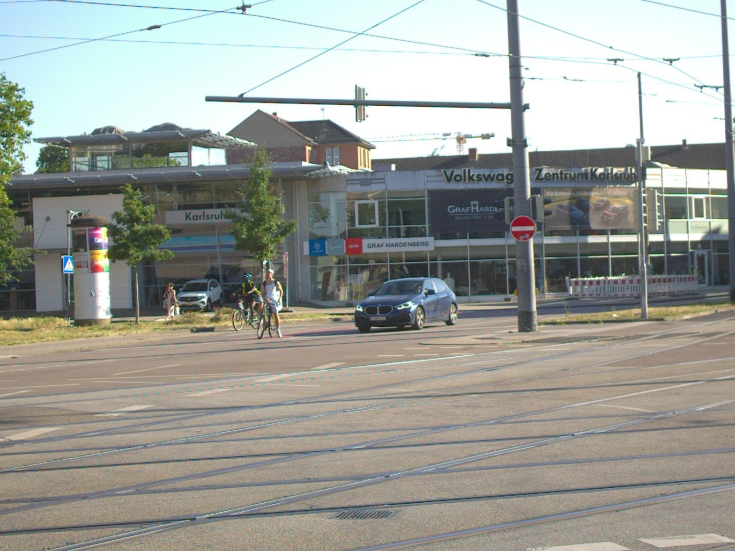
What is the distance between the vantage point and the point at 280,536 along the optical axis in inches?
369

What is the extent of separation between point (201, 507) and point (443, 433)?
4.86 meters

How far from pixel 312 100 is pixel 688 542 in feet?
104

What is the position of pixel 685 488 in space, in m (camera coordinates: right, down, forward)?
(2.18, 1.45, 11.02)

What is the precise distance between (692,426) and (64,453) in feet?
19.3

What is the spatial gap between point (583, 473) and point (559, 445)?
194 centimetres

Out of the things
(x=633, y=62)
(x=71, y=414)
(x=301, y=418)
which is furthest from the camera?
(x=633, y=62)

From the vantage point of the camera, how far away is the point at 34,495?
1164cm

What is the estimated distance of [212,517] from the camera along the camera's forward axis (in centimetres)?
1027

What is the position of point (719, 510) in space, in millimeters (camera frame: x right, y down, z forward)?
(2182, 1449, 9979)

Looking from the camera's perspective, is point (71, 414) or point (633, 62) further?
point (633, 62)

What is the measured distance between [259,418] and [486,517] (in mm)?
8012

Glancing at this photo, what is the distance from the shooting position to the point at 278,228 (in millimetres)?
68443

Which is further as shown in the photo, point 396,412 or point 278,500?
point 396,412

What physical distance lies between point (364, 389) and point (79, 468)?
865 centimetres

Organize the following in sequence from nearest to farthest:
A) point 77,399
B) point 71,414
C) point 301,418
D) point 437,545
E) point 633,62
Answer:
point 437,545, point 301,418, point 71,414, point 77,399, point 633,62

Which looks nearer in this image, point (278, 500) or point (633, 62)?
point (278, 500)

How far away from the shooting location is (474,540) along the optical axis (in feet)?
30.2

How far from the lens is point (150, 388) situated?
23.3 metres

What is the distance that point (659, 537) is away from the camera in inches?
353

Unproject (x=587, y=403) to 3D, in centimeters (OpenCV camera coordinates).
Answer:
(248, 144, 1814)

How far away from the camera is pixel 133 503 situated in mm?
11222

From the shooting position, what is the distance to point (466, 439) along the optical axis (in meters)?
14.6
